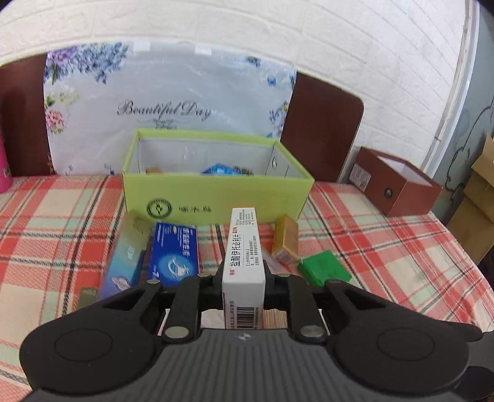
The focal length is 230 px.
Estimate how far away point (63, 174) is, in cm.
37.1
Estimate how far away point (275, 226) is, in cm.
36.9
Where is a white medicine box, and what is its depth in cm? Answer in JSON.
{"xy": [243, 247], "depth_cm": 11.9}
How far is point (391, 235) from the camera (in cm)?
44.5
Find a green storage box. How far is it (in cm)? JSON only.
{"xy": [215, 188], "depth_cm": 30.5}
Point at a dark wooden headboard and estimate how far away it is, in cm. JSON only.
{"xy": [324, 123], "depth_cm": 47.7}
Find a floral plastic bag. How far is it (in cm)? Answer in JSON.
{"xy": [166, 102], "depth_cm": 36.1}
